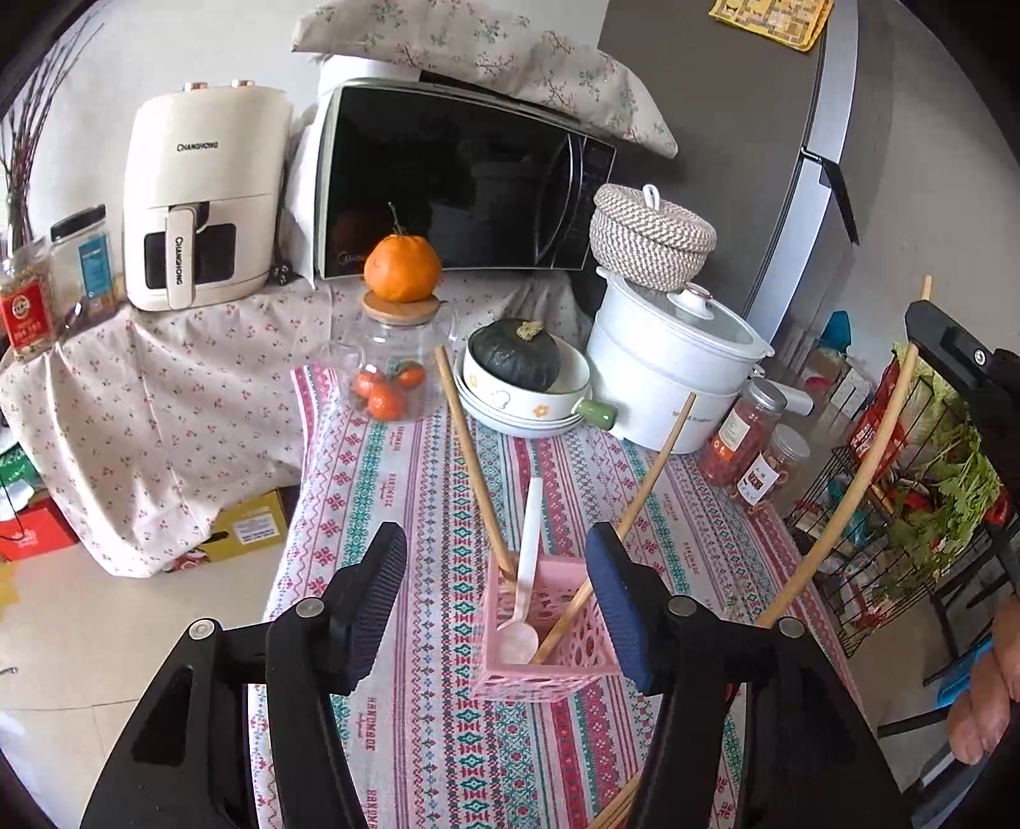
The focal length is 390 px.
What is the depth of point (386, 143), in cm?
34.9
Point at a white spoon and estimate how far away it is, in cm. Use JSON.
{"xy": [515, 637], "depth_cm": 22.9}
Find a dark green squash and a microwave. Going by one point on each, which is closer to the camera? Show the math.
Dark green squash: at (511, 349), depth ~ 42.1 cm
Microwave: at (497, 180), depth ~ 47.1 cm
Depths: 42.1 < 47.1
Closer to the camera: dark green squash
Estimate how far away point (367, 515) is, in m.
0.338
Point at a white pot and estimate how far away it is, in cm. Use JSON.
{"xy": [656, 346], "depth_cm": 40.9}
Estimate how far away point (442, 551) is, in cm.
32.7
